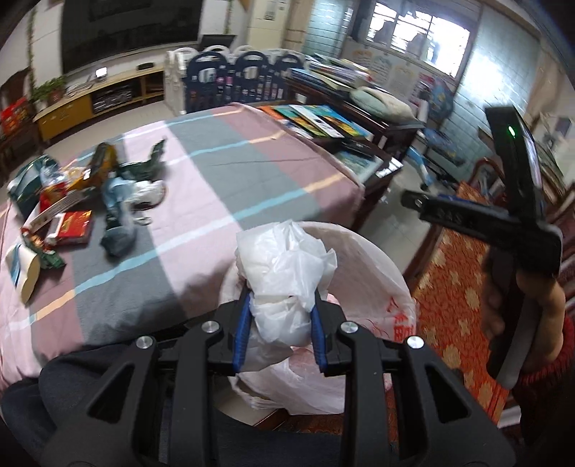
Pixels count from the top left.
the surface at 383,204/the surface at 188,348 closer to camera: surface at 188,348
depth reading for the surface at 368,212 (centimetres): 79
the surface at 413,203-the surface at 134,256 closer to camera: surface at 413,203
